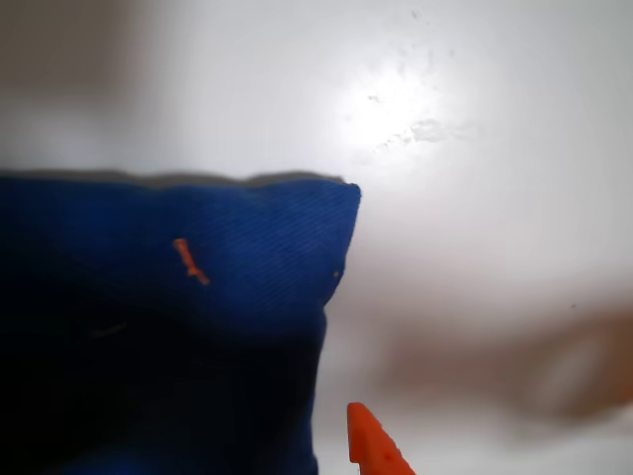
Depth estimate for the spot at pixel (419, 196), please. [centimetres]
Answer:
11.1 centimetres
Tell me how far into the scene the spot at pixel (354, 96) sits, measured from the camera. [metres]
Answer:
0.094 metres
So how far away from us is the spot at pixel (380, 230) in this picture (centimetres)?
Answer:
11.5 centimetres
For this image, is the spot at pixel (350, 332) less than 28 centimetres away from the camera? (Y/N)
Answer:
Y
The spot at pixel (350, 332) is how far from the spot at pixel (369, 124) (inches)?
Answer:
3.0 inches
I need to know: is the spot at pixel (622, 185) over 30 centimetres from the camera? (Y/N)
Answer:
N
